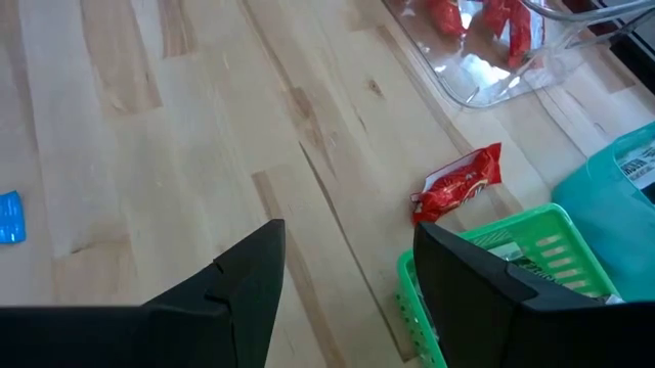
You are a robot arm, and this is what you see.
### Check the distance from my fingertips to the green basket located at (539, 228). Give it in mm. A rough figure will do. Write numbers in words.
One hundred fifty-seven millimetres

### Would you say the red candy bar located at (453, 184) is less than 80 millimetres from the gripper's fingertips?
No

